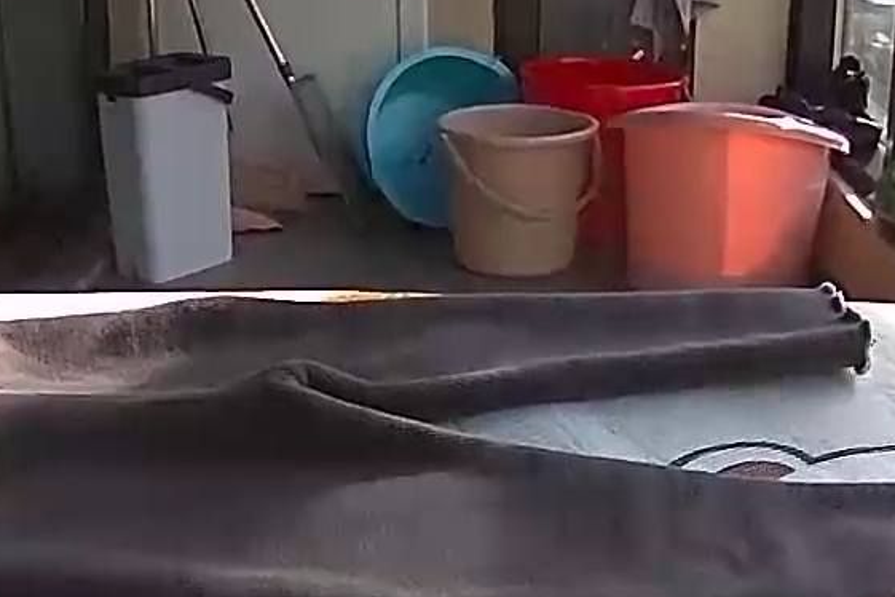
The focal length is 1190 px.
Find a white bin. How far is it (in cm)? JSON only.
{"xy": [161, 110], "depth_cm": 194.5}
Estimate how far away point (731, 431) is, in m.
0.483
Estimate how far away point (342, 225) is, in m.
2.308
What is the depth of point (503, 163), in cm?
199.6
